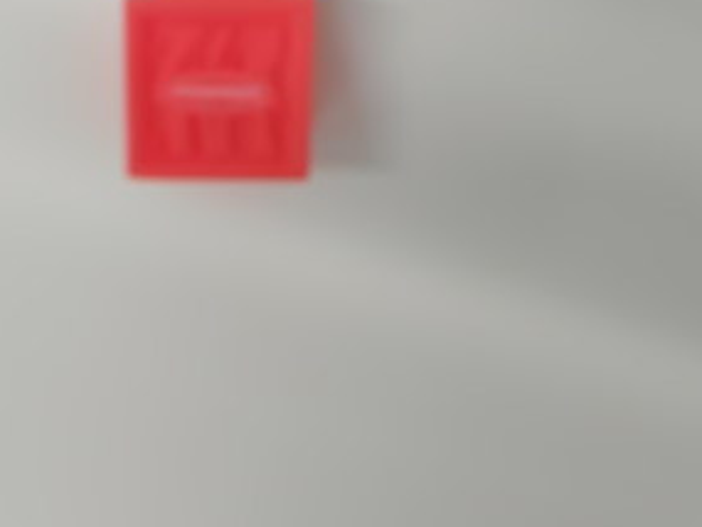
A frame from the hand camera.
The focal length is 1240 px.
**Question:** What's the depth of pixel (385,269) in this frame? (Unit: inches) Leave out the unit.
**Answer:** 16.8

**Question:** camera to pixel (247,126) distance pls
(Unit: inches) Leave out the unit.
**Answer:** 14.1

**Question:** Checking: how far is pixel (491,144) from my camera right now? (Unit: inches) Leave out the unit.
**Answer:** 16.5

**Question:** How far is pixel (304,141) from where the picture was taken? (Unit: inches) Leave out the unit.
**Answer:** 14.2

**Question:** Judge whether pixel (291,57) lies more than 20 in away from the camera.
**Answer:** No.

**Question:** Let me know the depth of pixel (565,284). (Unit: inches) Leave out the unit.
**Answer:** 17.1

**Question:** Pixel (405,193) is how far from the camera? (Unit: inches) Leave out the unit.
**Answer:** 16.5

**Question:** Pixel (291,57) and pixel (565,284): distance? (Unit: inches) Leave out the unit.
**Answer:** 5.4

